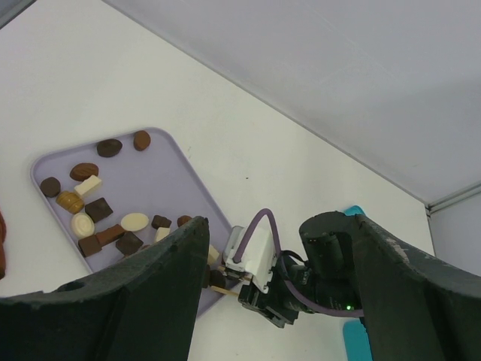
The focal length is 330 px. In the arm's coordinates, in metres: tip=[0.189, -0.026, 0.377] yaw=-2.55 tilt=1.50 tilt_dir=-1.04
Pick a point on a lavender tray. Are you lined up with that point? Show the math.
Lavender tray: at (151, 182)
Going straight down, the gripper lands at: (106, 334)
Gap right in the image ≈ 0.006 m
Gap up in the image ≈ 0.225 m
Image right, in the arm's axes = (cos(yaw), sin(yaw)) = (cos(-2.55), sin(-2.55)) = (-0.830, -0.558)
Image up, in the arm's axes = (-sin(yaw), cos(yaw)) = (0.558, -0.830)
Move = gap right · image right + gap up · image up = 0.006 · (-0.830, -0.558) + 0.225 · (0.558, -0.830) = (0.121, -0.190) m
New position = tip + move = (0.189, -0.026) + (0.121, -0.190) = (0.310, -0.216) m
Distance to move = √(0.121² + (-0.190)²) = 0.225 m
Lined up (within 0.02 m)? 0.225 ≥ 0.02, so no
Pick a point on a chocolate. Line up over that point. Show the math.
Chocolate: at (109, 147)
Going straight down, the gripper lands at: (106, 334)
Gap right in the image ≈ -0.070 m
Gap up in the image ≈ 0.253 m
Image right, in the arm's axes = (cos(yaw), sin(yaw)) = (cos(-2.55), sin(-2.55)) = (-0.830, -0.558)
Image up, in the arm's axes = (-sin(yaw), cos(yaw)) = (0.558, -0.830)
Move = gap right · image right + gap up · image up = -0.070 · (-0.830, -0.558) + 0.253 · (0.558, -0.830) = (0.199, -0.171) m
New position = tip + move = (0.189, -0.026) + (0.199, -0.171) = (0.388, -0.197) m
Distance to move = √(0.199² + (-0.171)²) = 0.262 m
Lined up to begin with (within 0.02 m)? 0.262 ≥ 0.02, so no
